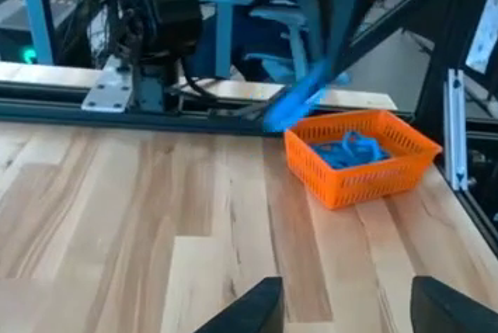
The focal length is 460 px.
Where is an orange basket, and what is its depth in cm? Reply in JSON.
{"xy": [344, 187], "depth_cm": 46.5}
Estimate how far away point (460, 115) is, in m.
0.57
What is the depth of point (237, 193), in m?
0.48
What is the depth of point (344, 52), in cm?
36.2
